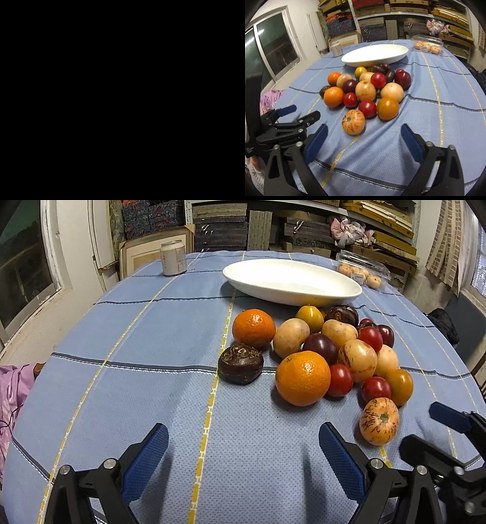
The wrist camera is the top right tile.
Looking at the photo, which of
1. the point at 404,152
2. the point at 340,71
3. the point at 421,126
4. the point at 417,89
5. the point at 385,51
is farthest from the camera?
the point at 385,51

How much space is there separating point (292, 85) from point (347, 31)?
1.406 meters

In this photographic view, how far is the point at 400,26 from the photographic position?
3.294ft

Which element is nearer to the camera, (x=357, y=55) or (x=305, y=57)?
(x=357, y=55)

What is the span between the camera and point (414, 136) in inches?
3.01

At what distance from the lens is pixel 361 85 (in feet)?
0.575

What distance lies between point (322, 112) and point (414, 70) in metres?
0.283

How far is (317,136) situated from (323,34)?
6.043ft

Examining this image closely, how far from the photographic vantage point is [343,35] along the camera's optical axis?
1.262 m

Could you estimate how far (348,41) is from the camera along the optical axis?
1.270m

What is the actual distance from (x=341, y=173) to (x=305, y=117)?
105 mm

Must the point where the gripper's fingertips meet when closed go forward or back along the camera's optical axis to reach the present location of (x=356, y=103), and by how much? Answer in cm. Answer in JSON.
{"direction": "forward", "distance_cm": 5.9}

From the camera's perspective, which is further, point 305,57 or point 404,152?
point 305,57

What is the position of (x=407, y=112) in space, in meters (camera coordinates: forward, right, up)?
(0.156, 0.081, -0.025)

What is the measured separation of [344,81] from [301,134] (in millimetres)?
158

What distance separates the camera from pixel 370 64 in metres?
0.243

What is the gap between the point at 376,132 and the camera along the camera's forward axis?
0.453ft

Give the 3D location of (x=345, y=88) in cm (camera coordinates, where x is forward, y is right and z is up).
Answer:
(20.0, -4.1, 2.3)

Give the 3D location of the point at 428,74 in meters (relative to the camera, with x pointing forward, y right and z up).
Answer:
(0.216, 0.189, 0.071)

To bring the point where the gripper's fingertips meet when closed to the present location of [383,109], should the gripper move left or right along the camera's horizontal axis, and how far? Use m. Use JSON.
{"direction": "right", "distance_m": 0.030}

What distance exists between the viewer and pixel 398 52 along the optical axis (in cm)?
33.1

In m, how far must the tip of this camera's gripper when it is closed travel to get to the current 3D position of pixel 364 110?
0.030

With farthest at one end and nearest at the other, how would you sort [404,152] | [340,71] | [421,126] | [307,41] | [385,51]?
[307,41]
[385,51]
[340,71]
[421,126]
[404,152]

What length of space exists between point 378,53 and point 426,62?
0.213 m

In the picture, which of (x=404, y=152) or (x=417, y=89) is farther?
(x=417, y=89)

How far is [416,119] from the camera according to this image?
0.142m

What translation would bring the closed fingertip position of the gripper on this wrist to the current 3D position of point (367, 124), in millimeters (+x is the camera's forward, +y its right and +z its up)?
(31, 4, -8)
